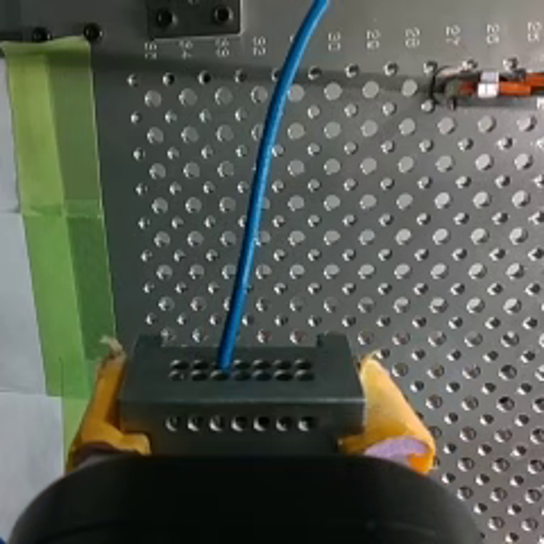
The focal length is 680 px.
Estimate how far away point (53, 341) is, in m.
0.433
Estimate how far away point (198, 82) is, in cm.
37.7
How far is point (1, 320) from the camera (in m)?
0.435
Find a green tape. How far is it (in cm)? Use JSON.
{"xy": [48, 66], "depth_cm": 38.6}
